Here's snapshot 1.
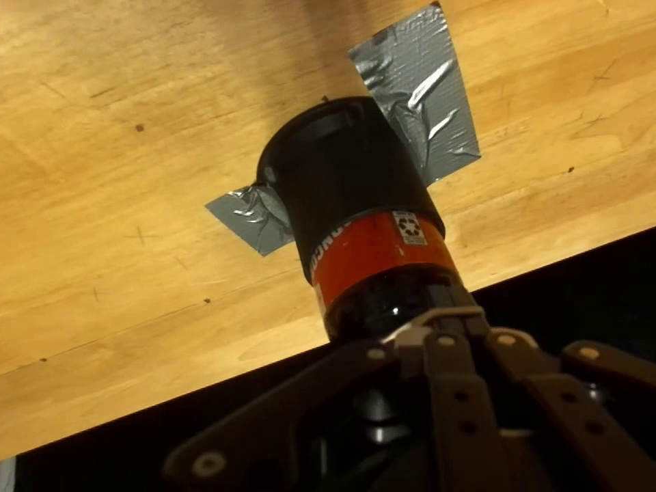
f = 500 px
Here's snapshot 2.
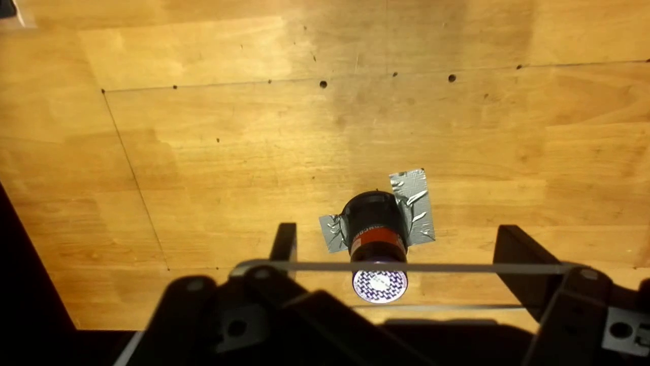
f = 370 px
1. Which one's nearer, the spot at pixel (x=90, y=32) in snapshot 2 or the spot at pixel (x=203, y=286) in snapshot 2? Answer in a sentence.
Of the spot at pixel (x=203, y=286) in snapshot 2 and the spot at pixel (x=90, y=32) in snapshot 2, the one nearer the lens is the spot at pixel (x=203, y=286) in snapshot 2.
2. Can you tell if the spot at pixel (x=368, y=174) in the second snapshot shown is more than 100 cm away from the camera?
No.
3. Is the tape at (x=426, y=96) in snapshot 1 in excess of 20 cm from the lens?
Yes.
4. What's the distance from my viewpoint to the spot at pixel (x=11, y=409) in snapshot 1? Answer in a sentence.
The spot at pixel (x=11, y=409) in snapshot 1 has a depth from the camera of 45.4 cm.
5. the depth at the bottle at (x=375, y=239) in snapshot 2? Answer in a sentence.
The bottle at (x=375, y=239) in snapshot 2 lies at roughly 46.2 cm from the camera.
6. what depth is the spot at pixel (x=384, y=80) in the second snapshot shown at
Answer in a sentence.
Looking through the camera, the spot at pixel (x=384, y=80) in the second snapshot shown is about 46.9 cm away.
